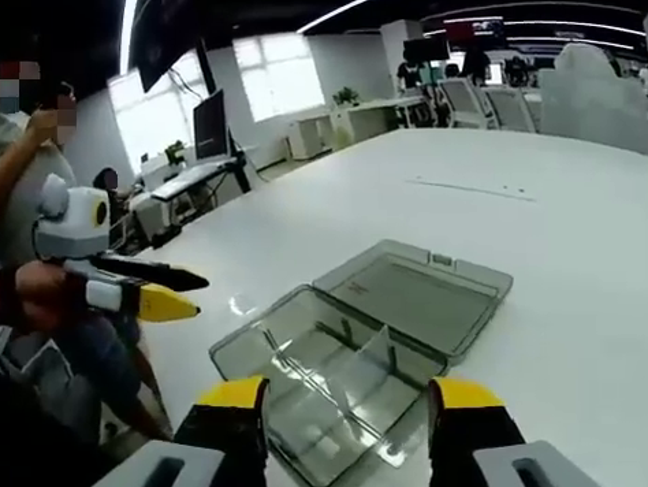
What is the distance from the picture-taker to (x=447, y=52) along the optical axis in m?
3.043

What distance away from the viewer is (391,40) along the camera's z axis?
489.7 centimetres

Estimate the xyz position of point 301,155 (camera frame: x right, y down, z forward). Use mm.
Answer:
(-401, -1545, 4894)

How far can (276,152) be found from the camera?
4985 mm

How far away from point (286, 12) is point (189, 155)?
3062 millimetres

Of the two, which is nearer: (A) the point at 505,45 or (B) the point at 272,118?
(A) the point at 505,45

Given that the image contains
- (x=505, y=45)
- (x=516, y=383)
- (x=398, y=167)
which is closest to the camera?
(x=516, y=383)

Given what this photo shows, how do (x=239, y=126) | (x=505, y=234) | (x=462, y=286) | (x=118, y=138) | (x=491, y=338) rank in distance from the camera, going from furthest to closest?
(x=239, y=126), (x=118, y=138), (x=505, y=234), (x=462, y=286), (x=491, y=338)

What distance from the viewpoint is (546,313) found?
20.7 centimetres

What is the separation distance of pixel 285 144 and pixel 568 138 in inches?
189.77

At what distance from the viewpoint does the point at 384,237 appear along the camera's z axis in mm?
417

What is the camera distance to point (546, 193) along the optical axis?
398 mm

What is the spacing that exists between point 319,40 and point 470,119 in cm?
425.0

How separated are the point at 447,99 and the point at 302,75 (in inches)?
141.18

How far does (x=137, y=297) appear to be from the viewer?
7.40 inches

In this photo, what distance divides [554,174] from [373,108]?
415.2 centimetres

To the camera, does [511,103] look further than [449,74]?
No

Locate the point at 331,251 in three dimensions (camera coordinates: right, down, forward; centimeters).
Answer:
(1.1, 1.1, 42.3)

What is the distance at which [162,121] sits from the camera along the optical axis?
369.0cm

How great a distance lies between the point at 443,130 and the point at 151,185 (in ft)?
8.538

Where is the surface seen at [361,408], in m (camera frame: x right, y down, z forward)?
(0.028, 0.127, 0.195)

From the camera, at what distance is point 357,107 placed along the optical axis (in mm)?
3953

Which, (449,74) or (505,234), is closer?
(505,234)
